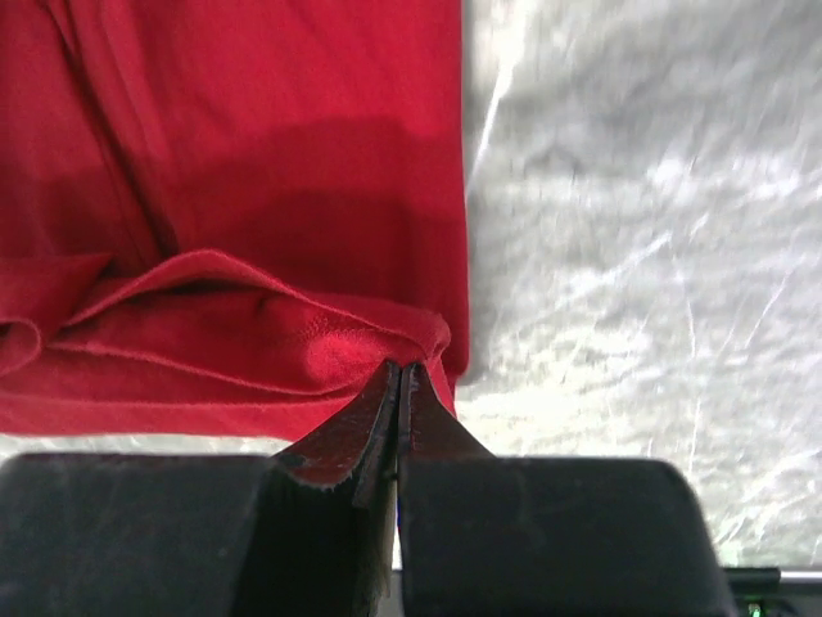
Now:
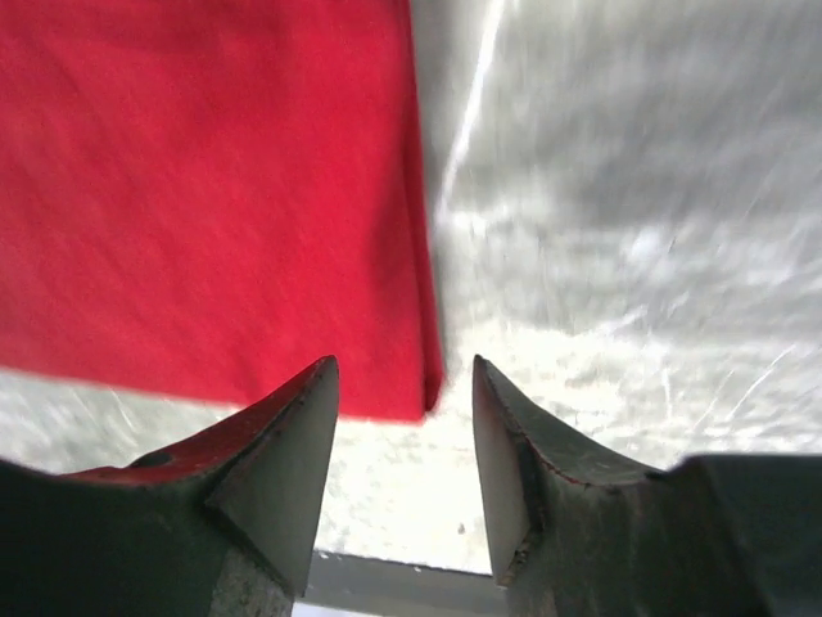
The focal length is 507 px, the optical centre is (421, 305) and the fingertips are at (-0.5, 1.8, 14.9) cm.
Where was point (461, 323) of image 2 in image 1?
[496, 267]
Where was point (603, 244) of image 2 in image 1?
[631, 169]
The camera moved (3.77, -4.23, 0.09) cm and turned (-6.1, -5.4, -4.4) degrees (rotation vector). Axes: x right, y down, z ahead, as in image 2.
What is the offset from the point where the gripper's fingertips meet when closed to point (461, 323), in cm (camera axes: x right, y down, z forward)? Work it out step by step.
Match in image 1: (496, 267)
Lens distortion: small
Corrected for the turn = (496, 267) rotated by (6.1, 5.4, 4.4) degrees = (552, 219)
Shift in y = 219 - 323 = -104 px
Pixels from centre = 219 - 305 = -86 px
Depth = (focal length × move down - pixels from centre × move ahead) / shift = (507 × (-4.23) - (-86) × 0.09) / (-104) = (-2144.61 - (-7.74)) / (-104) = -2136.87 / (-104) = 20.5 cm
Right of the camera = (x - centre x) × depth / focal length = (461 - 421) × 20.5 / 507 = 1.6 cm
Down from the camera = (y - centre y) × depth / focal length = (323 - 305) × 20.5 / 507 = 0.7 cm
Offset = (right, down, depth) - fingertips = (1.6, 0.7, 20.5) - (-0.5, 1.8, 14.9) = (2.1, -1.1, 5.6) cm
Between the fingers? no
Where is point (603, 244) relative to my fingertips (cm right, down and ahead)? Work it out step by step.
Match in image 1: (631, 169)
Lens distortion: small
Corrected for the turn = (631, 169) rotated by (6.1, 5.4, 4.4) degrees = (711, 121)
Shift in y = 121 - 244 = -123 px
Pixels from centre = 121 - 305 = -184 px
Depth = (focal length × move down - pixels from centre × move ahead) / shift = (507 × (-4.23) - (-184) × 0.09) / (-123) = (-2144.61 - (-16.56)) / (-123) = -2128.05 / (-123) = 17.3 cm
Right of the camera = (x - centre x) × depth / focal length = (603 - 421) × 17.3 / 507 = 6.2 cm
Down from the camera = (y - centre y) × depth / focal length = (244 - 305) × 17.3 / 507 = -2.1 cm
Offset = (right, down, depth) - fingertips = (6.2, -2.1, 17.3) - (-0.5, 1.8, 14.9) = (6.7, -3.9, 2.4) cm
Between the fingers? no
